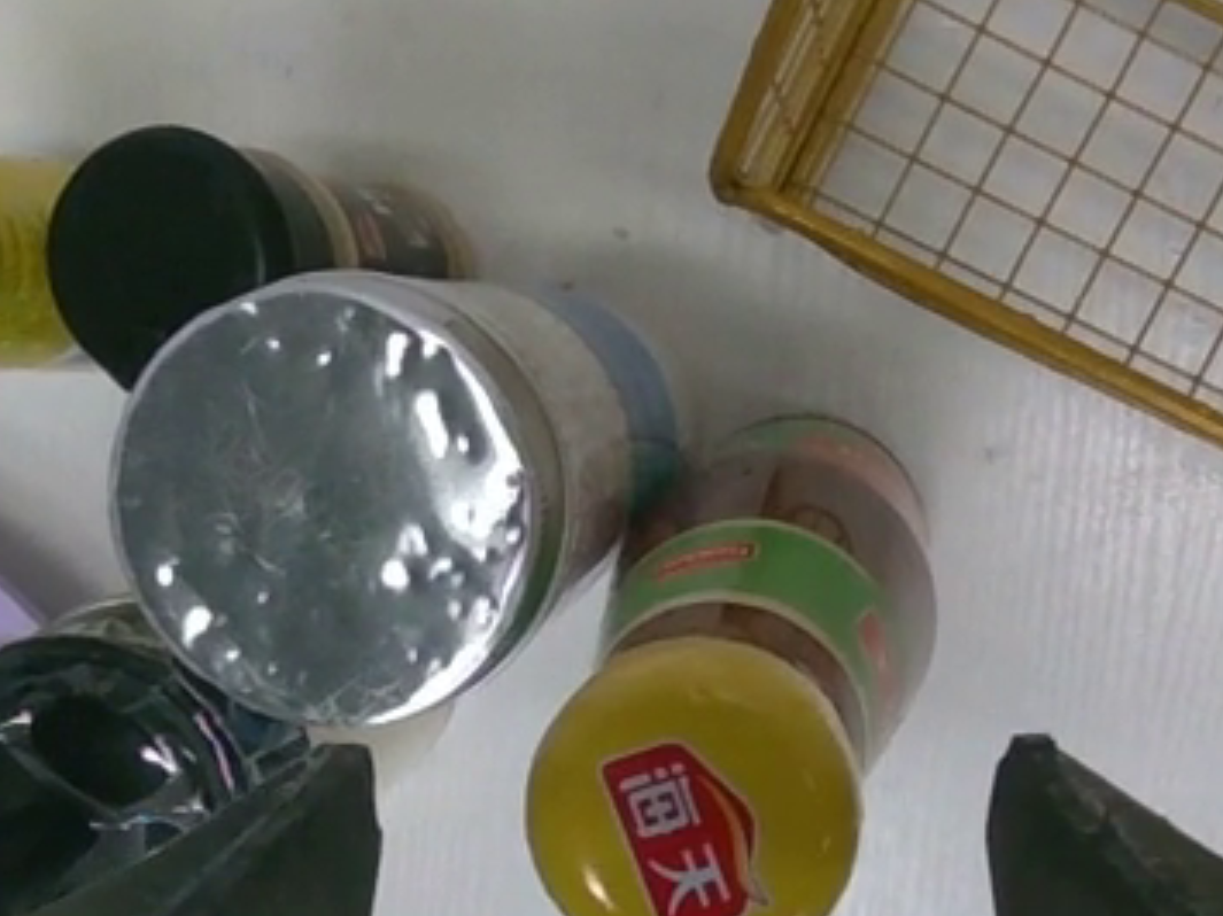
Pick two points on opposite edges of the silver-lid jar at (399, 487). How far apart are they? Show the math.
True size ≈ 5.5 cm
Endpoints: (215, 310), (538, 620)
Size in pixels = √((538 - 215)² + (620 - 310)²) = 448 px
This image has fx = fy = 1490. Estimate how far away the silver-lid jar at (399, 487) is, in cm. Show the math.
Depth = focal length × true size / size in pixels = 1490 × 5.5 / 448 = 18.3 cm
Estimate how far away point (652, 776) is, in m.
0.14
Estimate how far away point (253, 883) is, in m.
0.11
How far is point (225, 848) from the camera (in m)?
0.11
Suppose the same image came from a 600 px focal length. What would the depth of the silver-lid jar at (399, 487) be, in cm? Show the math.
Depth = focal length × true size / size in pixels = 600 × 5.5 / 448 = 7.4 cm
